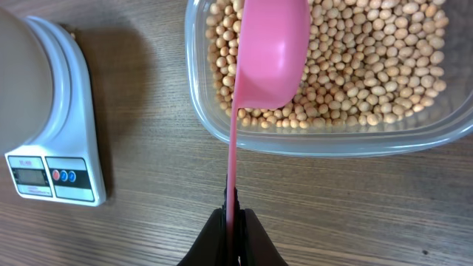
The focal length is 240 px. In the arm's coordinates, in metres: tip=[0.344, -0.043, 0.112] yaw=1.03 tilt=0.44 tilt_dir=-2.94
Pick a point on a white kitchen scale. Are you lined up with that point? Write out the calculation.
White kitchen scale: pixel (55, 163)
Where the gripper would land: (277, 157)
Gap right in the picture: about -0.260 m
Gap up in the picture: about -0.023 m
Picture right, in the arm's axes = (cos(yaw), sin(yaw)) = (cos(1.03), sin(1.03)) = (0.515, 0.857)
Picture up, in the arm's axes = (-sin(yaw), cos(yaw)) = (-0.857, 0.515)
Move = gap right * picture right + gap up * picture up = -0.260 * (0.515, 0.857) + (-0.023) * (-0.857, 0.515) = (-0.114, -0.235) m
New position = tip + move = (0.344, -0.043) + (-0.114, -0.235) = (0.230, -0.278) m
Length of the move = sqrt((-0.114)^2 + (-0.235)^2) = 0.261 m
Lined up (within 0.02 m)? 0.261 >= 0.02, so no
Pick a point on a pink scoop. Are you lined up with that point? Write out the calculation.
Pink scoop: pixel (278, 43)
Where the gripper would land: (277, 157)
Gap right in the picture: about 0.012 m
Gap up in the picture: about 0.076 m
Picture right, in the arm's axes = (cos(yaw), sin(yaw)) = (cos(1.03), sin(1.03)) = (0.515, 0.857)
Picture up, in the arm's axes = (-sin(yaw), cos(yaw)) = (-0.857, 0.515)
Move = gap right * picture right + gap up * picture up = 0.012 * (0.515, 0.857) + 0.076 * (-0.857, 0.515) = (-0.059, 0.049) m
New position = tip + move = (0.344, -0.043) + (-0.059, 0.049) = (0.285, 0.006) m
Length of the move = sqrt((-0.059)^2 + 0.049^2) = 0.077 m
Lined up (within 0.02 m)? 0.077 >= 0.02, so no
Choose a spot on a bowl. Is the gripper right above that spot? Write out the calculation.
Bowl: pixel (437, 125)
Where the gripper would land: (277, 157)
Gap right in the picture: about 0.087 m
Gap up in the picture: about 0.036 m
Picture right, in the arm's axes = (cos(yaw), sin(yaw)) = (cos(1.03), sin(1.03)) = (0.515, 0.857)
Picture up, in the arm's axes = (-sin(yaw), cos(yaw)) = (-0.857, 0.515)
Move = gap right * picture right + gap up * picture up = 0.087 * (0.515, 0.857) + 0.036 * (-0.857, 0.515) = (0.014, 0.093) m
New position = tip + move = (0.344, -0.043) + (0.014, 0.093) = (0.358, 0.050) m
Length of the move = sqrt(0.014^2 + 0.093^2) = 0.094 m
Lined up (within 0.02 m)? 0.094 >= 0.02, so no
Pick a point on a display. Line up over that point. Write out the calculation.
Display: pixel (30, 176)
Where the gripper would land: (277, 157)
Gap right in the picture: about -0.313 m
Gap up in the picture: about -0.046 m
Picture right, in the arm's axes = (cos(yaw), sin(yaw)) = (cos(1.03), sin(1.03)) = (0.515, 0.857)
Picture up, in the arm's axes = (-sin(yaw), cos(yaw)) = (-0.857, 0.515)
Move = gap right * picture right + gap up * picture up = -0.313 * (0.515, 0.857) + (-0.046) * (-0.857, 0.515) = (-0.122, -0.292) m
New position = tip + move = (0.344, -0.043) + (-0.122, -0.292) = (0.222, -0.335) m
Length of the move = sqrt((-0.122)^2 + (-0.292)^2) = 0.316 m
Lined up before the move (within 0.02 m)? 0.316 >= 0.02, so no
